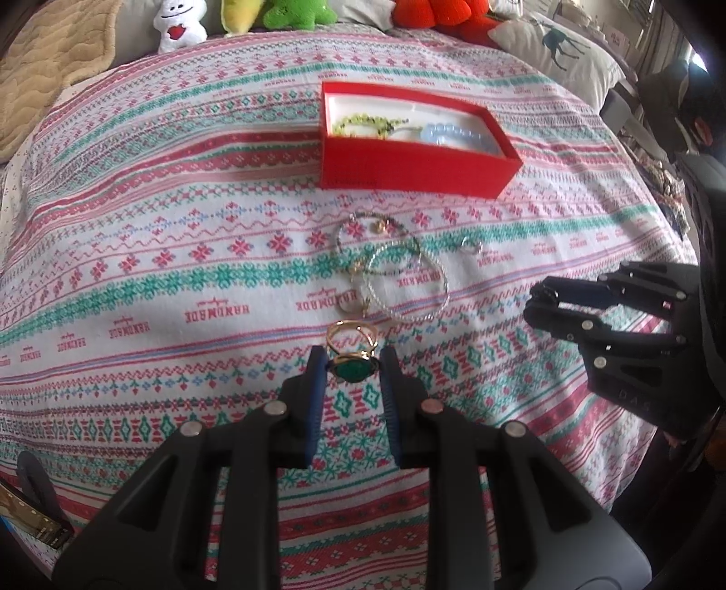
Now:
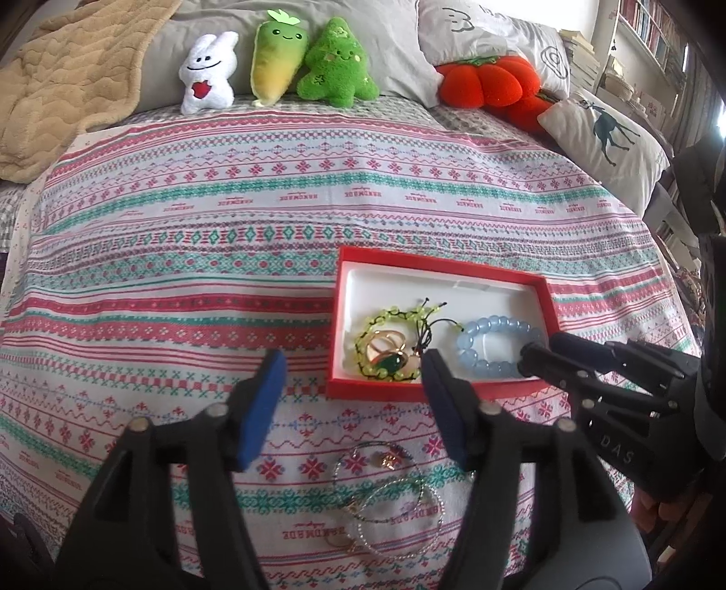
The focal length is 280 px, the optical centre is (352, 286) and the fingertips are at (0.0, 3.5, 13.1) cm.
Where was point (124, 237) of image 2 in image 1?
[133, 128]
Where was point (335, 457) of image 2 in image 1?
[336, 227]
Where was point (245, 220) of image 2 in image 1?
[240, 95]
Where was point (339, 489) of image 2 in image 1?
[344, 252]
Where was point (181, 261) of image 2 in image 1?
[190, 124]
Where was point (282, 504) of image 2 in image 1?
[292, 274]
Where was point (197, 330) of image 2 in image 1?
[208, 162]
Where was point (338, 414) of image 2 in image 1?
[334, 198]
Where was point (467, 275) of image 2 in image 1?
[422, 102]
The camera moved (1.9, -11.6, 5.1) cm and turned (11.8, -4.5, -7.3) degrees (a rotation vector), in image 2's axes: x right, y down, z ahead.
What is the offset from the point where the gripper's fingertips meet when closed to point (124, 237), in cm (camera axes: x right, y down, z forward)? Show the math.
Same point in image 1: (133, 128)
Lens distortion: too large to triangulate
Depth by eye ≈ 21.4 cm
Right of the camera ≈ -23.4 cm
Down from the camera ≈ -5.0 cm
Offset = (right, down, depth) - fingertips = (-23.4, -5.0, 21.4) - (0.0, 3.5, 13.1) = (-23.4, -8.5, 8.3) cm
Would closing now pinch that exact spot? no
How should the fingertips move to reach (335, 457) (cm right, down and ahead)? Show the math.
Same point in image 1: (336, 227)
Lens distortion: too large to triangulate
Depth by eye ≈ 16.2 cm
Right of the camera ≈ -1.1 cm
Down from the camera ≈ 11.5 cm
Offset = (right, down, depth) - fingertips = (-1.1, 11.5, 16.2) - (0.0, 3.5, 13.1) = (-1.1, 8.0, 3.1) cm
Would closing now pinch that exact spot? no
